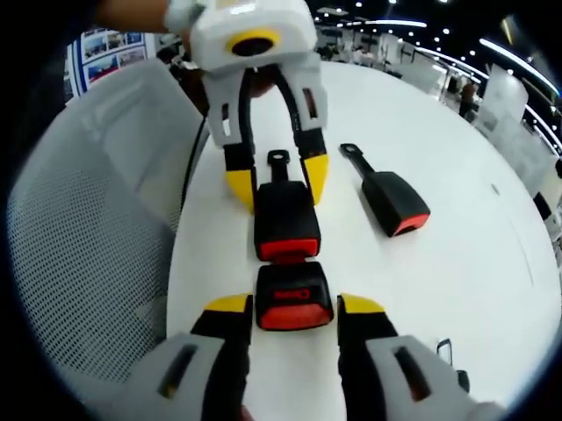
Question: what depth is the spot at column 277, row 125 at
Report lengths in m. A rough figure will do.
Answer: 0.29 m

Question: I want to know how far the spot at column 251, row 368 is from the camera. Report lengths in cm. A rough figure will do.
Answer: 10 cm

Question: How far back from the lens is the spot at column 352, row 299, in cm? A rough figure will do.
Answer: 10 cm

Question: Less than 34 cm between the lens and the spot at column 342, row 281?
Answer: yes

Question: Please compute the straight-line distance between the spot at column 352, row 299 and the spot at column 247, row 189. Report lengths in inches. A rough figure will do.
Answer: 5 in

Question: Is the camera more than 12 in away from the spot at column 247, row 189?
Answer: no

